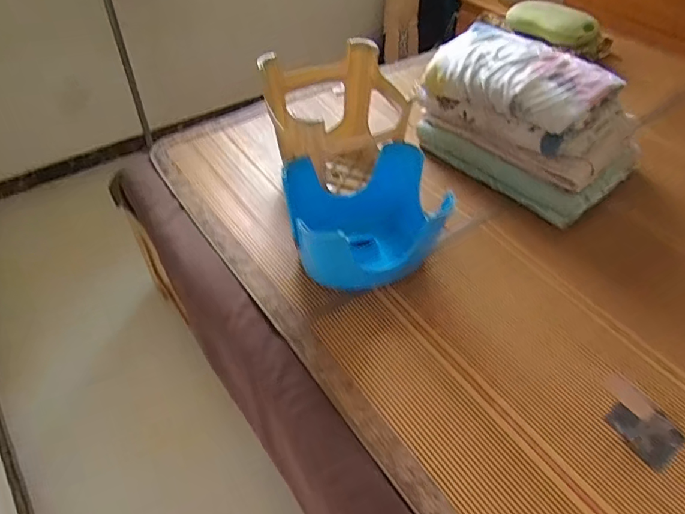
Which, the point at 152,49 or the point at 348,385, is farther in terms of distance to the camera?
the point at 152,49

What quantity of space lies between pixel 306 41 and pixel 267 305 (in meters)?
1.921

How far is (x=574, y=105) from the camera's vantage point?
1.002 meters

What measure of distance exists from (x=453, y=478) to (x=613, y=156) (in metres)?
0.845

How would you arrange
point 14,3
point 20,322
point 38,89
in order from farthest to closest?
1. point 38,89
2. point 14,3
3. point 20,322

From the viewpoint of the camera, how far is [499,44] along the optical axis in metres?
1.157

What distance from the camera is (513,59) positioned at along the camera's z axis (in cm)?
107.3

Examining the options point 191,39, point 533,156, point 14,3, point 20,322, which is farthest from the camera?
point 191,39

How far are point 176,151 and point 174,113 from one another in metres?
0.894

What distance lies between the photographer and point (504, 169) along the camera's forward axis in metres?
1.185

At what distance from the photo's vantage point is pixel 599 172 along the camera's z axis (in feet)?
3.601

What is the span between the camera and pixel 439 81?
117.7 centimetres

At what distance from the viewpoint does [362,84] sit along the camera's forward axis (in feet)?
3.818

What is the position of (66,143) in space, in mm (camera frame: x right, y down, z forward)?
(-1131, -465, 1923)

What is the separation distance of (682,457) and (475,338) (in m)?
0.374

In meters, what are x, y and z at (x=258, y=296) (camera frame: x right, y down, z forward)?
(-0.169, 0.081, 0.951)

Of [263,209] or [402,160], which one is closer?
[402,160]

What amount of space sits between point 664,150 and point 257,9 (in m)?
1.776

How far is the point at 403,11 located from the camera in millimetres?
2305

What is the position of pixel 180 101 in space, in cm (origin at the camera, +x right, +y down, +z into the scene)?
(-70.6, -68.0, 205.1)

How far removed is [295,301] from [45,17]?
155.8cm

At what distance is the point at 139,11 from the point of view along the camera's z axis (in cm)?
183.2

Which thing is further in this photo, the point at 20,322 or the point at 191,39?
the point at 191,39
